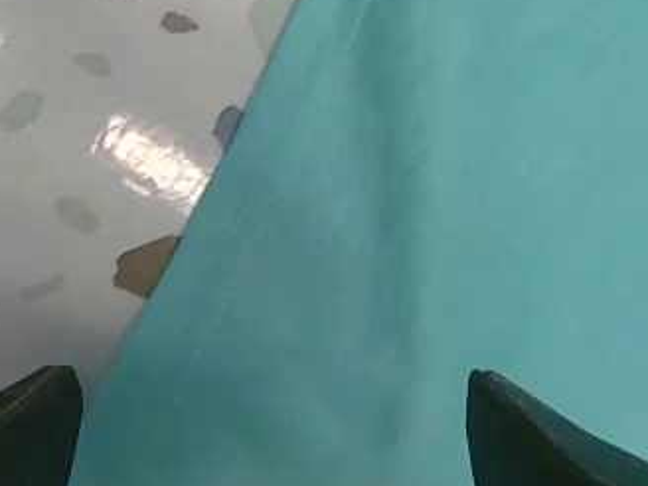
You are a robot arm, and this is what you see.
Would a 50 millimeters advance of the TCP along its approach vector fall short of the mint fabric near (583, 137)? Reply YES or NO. YES
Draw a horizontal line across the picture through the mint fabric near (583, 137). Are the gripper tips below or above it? below
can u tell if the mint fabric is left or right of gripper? right
